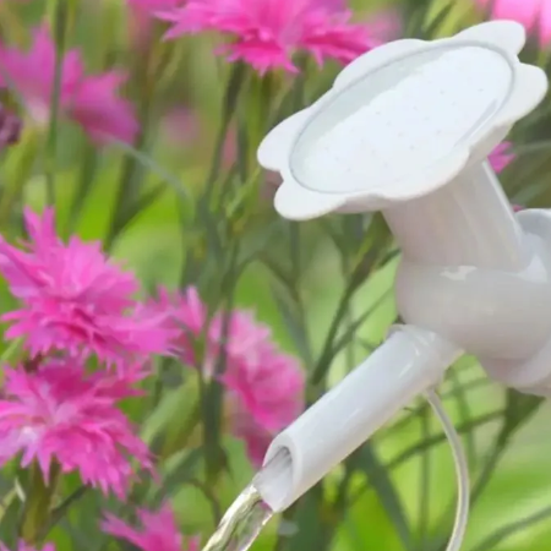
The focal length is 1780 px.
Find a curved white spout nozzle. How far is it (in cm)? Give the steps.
Location: (352, 414)
Endpoints: (261, 495), (437, 336)
Apparent size = √((437 - 261)² + (495 - 336)²) = 237 px
Physical size ≈ 4.0 cm
Distance from the camera = focal length × physical size / apparent size = 1780 × 4.0 / 237 = 30.0 cm
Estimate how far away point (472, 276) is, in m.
0.303
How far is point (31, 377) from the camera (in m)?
0.326
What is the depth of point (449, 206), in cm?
29.9
